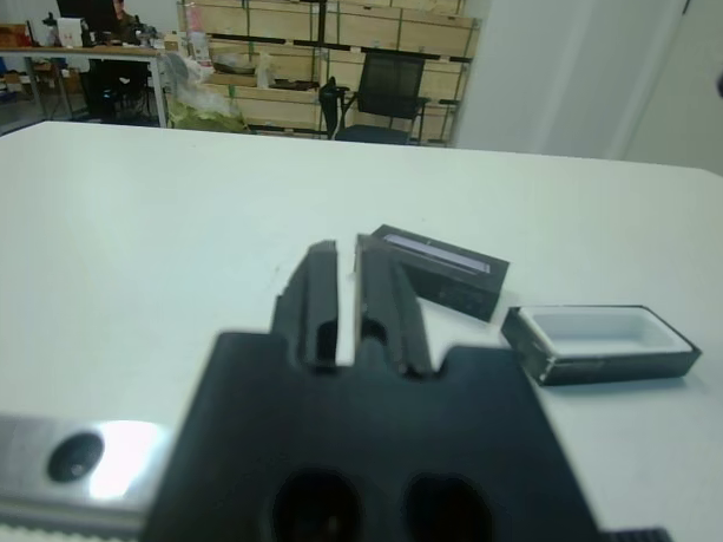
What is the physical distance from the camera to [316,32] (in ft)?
8.788

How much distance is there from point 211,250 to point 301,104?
2628mm

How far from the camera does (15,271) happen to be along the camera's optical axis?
0.259 metres

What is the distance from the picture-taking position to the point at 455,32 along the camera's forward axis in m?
2.601

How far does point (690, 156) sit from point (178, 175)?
2.724 metres

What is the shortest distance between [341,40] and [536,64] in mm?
1385

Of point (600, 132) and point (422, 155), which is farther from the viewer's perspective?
point (600, 132)

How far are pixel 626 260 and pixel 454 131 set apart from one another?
9.302ft

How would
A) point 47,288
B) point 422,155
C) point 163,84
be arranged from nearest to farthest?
point 47,288 → point 422,155 → point 163,84

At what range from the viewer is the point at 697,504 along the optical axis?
6.45 inches

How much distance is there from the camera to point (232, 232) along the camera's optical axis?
1.114ft

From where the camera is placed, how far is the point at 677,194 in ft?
1.932

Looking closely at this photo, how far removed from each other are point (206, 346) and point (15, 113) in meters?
4.628

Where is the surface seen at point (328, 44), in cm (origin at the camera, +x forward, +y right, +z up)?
(257.0, -24.4, 167.2)

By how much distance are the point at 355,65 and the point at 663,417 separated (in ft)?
9.616

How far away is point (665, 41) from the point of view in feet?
7.398

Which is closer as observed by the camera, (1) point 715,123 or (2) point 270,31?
(1) point 715,123

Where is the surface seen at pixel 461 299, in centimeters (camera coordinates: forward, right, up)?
(25.9, 7.4, -2.1)

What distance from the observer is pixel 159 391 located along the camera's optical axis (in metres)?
0.188

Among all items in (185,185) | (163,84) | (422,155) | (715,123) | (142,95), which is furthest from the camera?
(142,95)

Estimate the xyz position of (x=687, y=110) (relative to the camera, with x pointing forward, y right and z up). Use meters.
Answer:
(2.085, 1.934, 0.954)

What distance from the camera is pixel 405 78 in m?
2.476

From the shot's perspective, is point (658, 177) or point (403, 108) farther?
point (403, 108)
